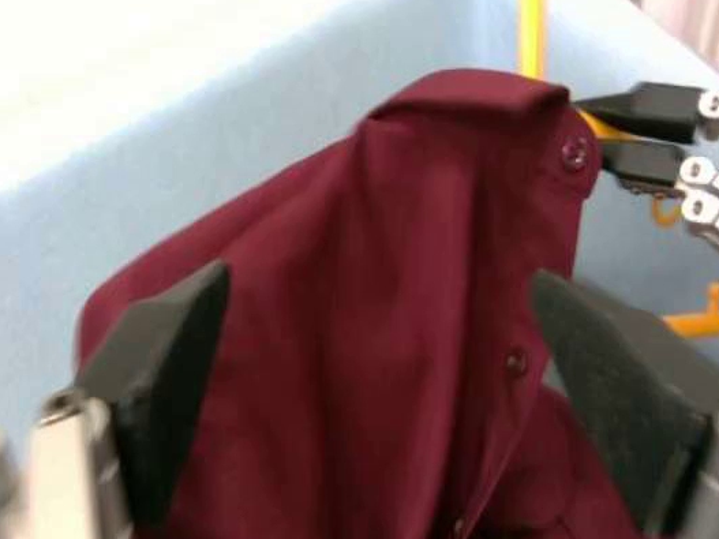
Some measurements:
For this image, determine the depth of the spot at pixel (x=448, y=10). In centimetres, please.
60.2 centimetres
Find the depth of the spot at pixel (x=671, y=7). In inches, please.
36.2 inches
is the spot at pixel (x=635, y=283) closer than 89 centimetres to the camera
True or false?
true
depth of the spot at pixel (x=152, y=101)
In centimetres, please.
50.0 centimetres
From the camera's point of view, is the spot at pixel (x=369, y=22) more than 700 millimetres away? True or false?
false
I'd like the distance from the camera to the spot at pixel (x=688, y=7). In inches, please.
35.4 inches
